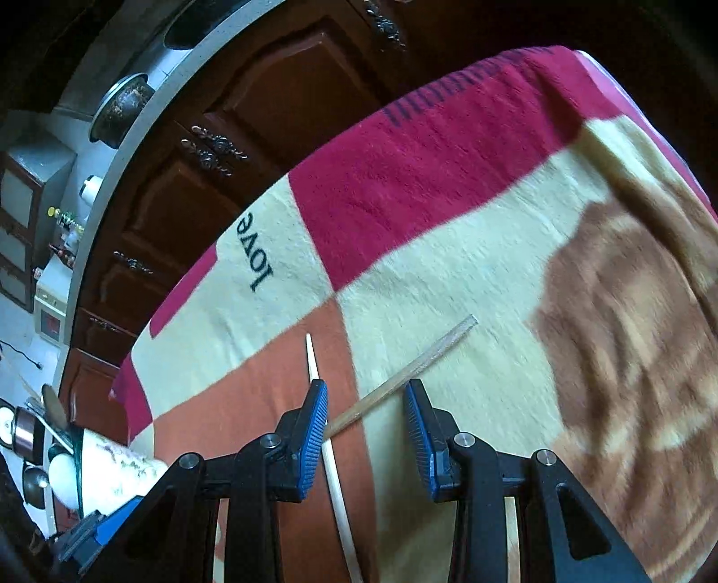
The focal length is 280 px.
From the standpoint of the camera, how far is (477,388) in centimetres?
10.8

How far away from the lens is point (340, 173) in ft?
0.515

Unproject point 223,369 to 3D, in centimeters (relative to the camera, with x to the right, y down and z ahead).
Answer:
(-11.8, 4.3, 21.5)

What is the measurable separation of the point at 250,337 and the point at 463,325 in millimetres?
154

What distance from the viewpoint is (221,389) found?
211mm

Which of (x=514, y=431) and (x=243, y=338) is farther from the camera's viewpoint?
(x=243, y=338)

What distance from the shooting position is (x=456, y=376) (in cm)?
11.6

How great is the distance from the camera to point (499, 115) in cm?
11.6

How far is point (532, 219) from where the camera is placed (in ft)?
0.379

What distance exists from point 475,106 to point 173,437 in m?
0.404

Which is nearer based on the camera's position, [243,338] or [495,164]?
[495,164]

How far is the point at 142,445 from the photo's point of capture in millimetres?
302

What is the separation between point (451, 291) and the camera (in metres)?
0.130

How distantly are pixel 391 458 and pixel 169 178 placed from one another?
0.669 m

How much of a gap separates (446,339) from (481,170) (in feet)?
0.316

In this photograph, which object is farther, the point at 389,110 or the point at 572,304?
the point at 389,110

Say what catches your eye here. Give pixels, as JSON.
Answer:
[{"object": "white patterned holder", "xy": [115, 471]}, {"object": "kitchen counter", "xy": [112, 166]}]

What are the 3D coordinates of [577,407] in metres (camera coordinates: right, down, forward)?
(0.084, 0.034, 0.079)
